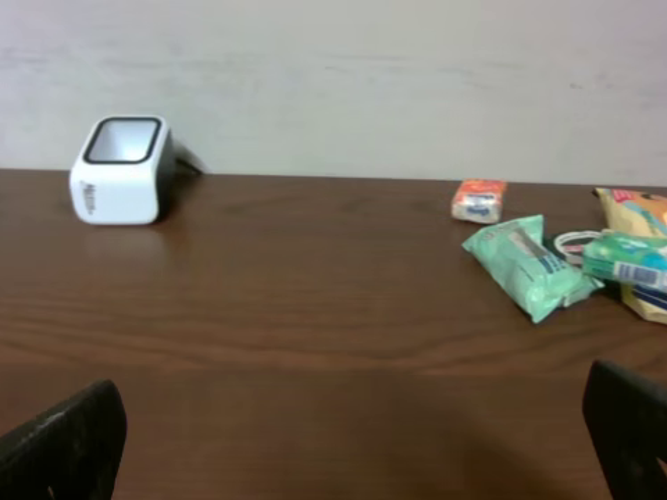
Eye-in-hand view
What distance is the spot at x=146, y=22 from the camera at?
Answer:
The camera is 52.4 centimetres from the spot at x=146, y=22.
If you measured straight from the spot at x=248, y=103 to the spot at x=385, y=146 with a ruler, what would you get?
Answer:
About 18.4 centimetres.
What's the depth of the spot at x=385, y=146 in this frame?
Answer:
Its depth is about 59.1 centimetres.
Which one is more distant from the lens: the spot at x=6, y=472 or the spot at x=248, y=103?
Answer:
The spot at x=248, y=103 sits farther back.
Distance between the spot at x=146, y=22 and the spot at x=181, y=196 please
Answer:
Around 20.4 centimetres, point to point.
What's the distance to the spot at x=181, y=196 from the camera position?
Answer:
Somewhere near 55.7 centimetres.
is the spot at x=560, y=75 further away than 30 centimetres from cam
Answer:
Yes
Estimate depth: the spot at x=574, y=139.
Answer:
Looks like 57.7 centimetres.
